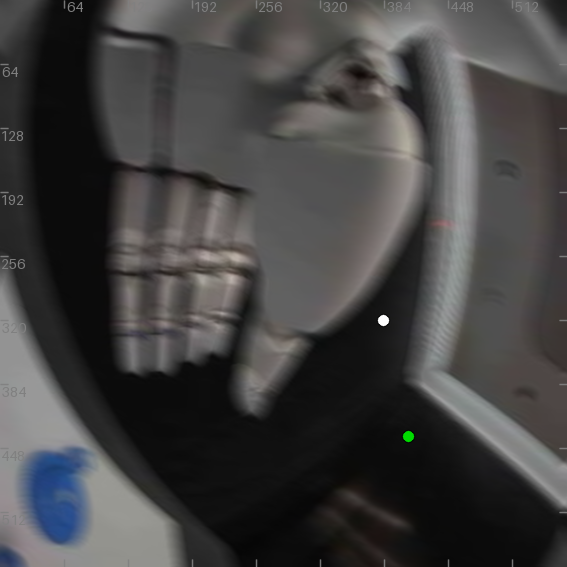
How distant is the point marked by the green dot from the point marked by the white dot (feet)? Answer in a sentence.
The segment joining the point marked by the white dot and the point marked by the green dot has a length of 2.9 ft.

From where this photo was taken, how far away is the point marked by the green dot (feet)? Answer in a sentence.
Seen from the camera, the point marked by the green dot lies at a depth of 4.2 ft.

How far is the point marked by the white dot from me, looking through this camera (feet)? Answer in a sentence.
The point marked by the white dot has a depth from the camera of 4.0 ft.

